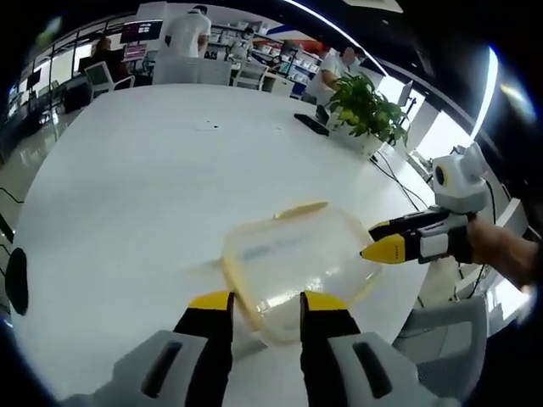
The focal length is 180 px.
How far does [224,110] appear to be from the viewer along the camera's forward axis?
1.683ft

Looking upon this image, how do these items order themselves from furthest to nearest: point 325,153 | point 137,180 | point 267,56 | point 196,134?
1. point 267,56
2. point 325,153
3. point 196,134
4. point 137,180

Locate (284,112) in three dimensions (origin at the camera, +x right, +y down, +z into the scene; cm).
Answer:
(7.1, -43.2, 70.5)

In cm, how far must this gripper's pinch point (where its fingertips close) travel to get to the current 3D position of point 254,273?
7.8

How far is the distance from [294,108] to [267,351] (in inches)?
39.24

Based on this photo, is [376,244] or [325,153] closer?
[376,244]

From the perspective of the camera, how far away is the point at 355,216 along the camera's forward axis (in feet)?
1.165

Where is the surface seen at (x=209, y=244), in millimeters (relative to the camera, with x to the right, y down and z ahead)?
(-71, 42, 209)

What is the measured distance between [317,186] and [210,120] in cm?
33.1

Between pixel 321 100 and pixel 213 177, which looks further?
pixel 321 100

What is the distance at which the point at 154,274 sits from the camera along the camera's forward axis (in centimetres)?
15.9

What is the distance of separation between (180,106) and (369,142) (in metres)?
0.721

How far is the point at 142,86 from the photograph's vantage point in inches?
21.62

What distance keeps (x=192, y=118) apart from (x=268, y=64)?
4704 millimetres

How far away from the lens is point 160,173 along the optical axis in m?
0.254

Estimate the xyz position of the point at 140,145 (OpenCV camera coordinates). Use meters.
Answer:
(-0.262, -0.133, 0.281)

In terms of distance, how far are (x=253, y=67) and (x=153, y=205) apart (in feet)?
10.077

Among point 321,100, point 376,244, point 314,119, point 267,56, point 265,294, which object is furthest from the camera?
point 267,56

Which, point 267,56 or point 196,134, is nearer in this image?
point 196,134

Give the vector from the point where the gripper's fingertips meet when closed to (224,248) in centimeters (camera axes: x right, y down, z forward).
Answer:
(-5.1, -0.5, 8.7)

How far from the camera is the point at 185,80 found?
695 millimetres

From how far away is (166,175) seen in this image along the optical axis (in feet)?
0.836

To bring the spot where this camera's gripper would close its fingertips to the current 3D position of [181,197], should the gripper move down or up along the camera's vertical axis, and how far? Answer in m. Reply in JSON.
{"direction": "up", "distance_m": 0.070}

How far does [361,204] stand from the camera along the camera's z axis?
40.0cm

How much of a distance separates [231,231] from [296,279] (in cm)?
10.3

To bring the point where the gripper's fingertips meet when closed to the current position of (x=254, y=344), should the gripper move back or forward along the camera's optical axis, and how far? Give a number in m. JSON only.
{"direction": "forward", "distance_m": 0.023}

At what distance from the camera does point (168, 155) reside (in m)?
0.287
